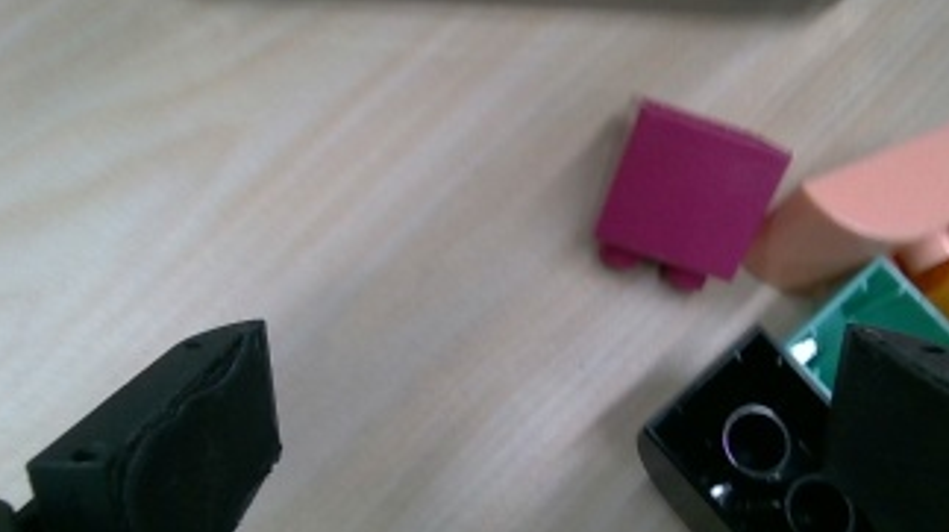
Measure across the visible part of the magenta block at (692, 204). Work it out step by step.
True size ≈ 3.1 cm
Edges: (614, 175), (757, 229)
Size in pixels = sqrt((757 - 614)^2 + (229 - 175)^2) = 153 px
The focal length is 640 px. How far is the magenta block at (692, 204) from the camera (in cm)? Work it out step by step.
Distance from the camera = focal length * true size / size in pixels = 640 * 3.1 / 153 = 13.0 cm
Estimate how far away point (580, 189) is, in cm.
15.5
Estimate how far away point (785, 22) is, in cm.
17.6
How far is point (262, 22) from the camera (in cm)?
16.2
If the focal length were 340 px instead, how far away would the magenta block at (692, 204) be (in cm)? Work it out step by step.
Distance from the camera = focal length * true size / size in pixels = 340 * 3.1 / 153 = 6.9 cm
